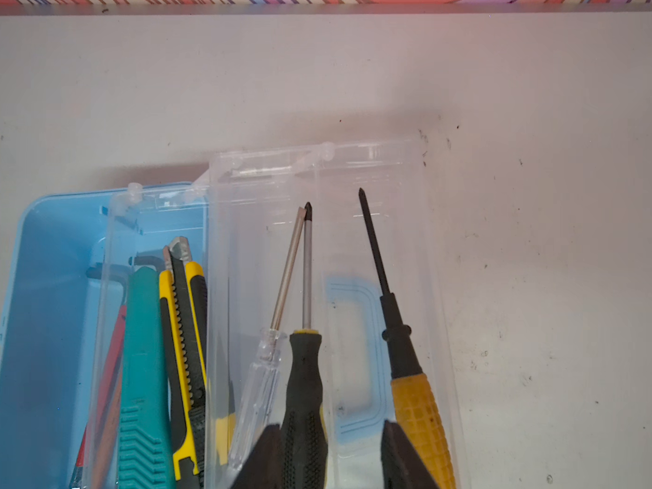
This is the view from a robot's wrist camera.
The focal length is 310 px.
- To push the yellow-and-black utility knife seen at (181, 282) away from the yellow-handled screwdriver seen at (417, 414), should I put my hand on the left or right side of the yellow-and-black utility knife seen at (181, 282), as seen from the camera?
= right
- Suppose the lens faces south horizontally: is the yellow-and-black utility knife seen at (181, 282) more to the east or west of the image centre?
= east
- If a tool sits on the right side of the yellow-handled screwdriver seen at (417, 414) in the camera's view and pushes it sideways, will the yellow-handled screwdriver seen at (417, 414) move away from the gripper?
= no
